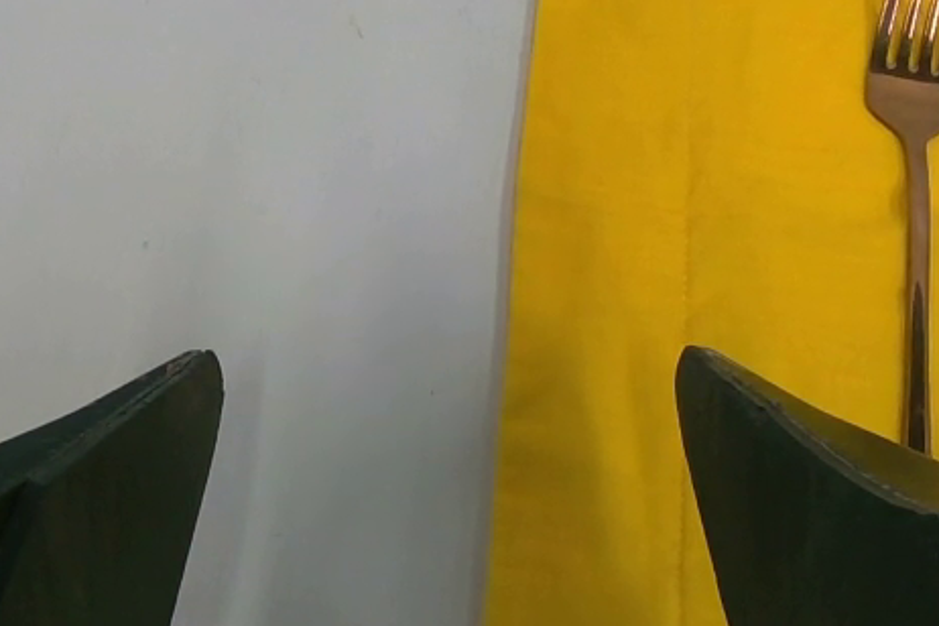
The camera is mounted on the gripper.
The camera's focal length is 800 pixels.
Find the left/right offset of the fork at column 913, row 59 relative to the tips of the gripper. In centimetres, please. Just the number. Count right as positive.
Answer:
+13.2
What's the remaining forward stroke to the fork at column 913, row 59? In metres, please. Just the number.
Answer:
0.108
